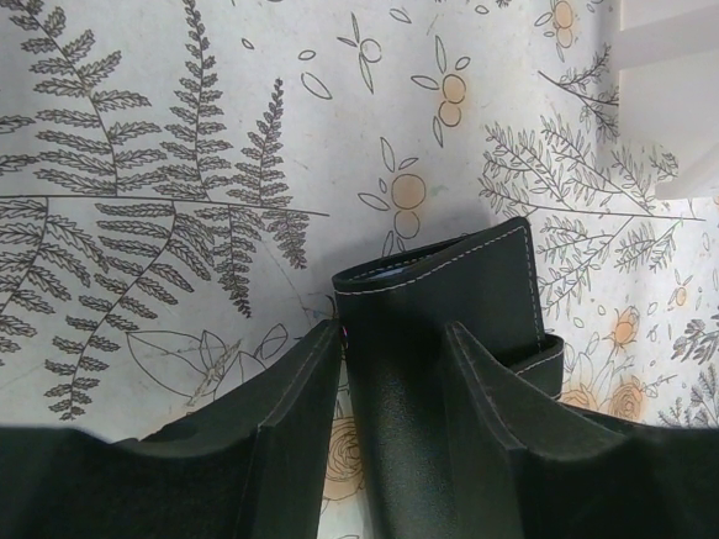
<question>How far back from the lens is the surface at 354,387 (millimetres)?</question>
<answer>148 millimetres.</answer>
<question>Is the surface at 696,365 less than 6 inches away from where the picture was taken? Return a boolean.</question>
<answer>False</answer>
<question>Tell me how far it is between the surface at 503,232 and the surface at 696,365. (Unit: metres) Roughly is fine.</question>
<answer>0.18 metres.</answer>
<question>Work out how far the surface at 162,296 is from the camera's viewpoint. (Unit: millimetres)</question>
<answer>129 millimetres.</answer>
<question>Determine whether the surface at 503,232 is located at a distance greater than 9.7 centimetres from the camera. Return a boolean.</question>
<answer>True</answer>
